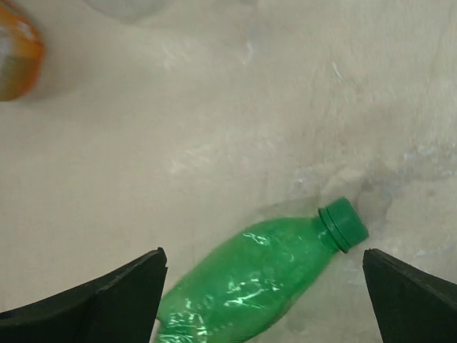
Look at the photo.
* **est. length of the green cap (centimetres):** 2.8
* **camera range to the green cap (centimetres):** 19.9
* **the green cap_width (centimetres):** 1.9
* **the green bottle camera depth (centimetres):** 20.9
